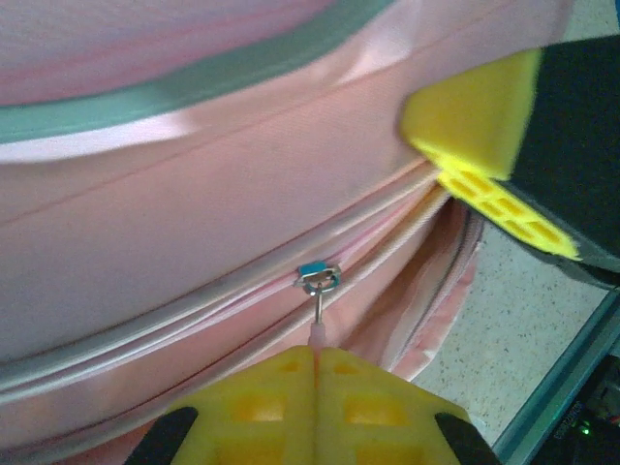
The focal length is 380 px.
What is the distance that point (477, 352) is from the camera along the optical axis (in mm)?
288

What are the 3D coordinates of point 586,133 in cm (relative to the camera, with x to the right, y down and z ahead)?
(6.8, -2.4, 9.2)

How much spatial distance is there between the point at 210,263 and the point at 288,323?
39 millimetres

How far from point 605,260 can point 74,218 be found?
0.128m

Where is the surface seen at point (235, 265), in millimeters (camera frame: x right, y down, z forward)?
(-21, 10, 109)

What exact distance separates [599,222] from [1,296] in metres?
0.139

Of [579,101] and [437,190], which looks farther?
[437,190]

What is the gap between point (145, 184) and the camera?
3.56 inches

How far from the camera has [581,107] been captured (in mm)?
93

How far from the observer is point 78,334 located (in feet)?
0.305

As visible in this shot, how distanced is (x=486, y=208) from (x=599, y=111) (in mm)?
41

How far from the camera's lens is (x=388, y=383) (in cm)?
7.2

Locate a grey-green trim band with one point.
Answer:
(194, 82)

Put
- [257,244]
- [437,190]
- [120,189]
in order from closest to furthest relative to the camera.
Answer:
[120,189]
[257,244]
[437,190]

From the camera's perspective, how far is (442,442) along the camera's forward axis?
5.5cm

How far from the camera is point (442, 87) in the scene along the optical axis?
115mm

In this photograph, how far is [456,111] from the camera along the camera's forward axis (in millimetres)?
109

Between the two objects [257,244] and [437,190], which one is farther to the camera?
[437,190]
